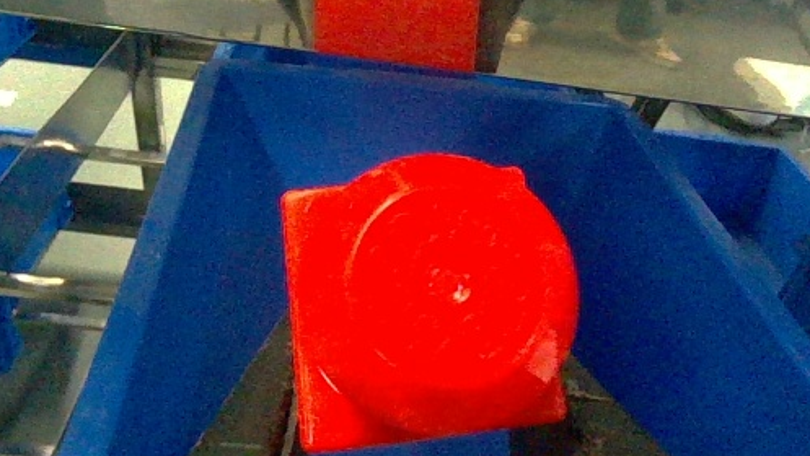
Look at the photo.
* **the red block at (432, 276) measured width:** 3 cm.
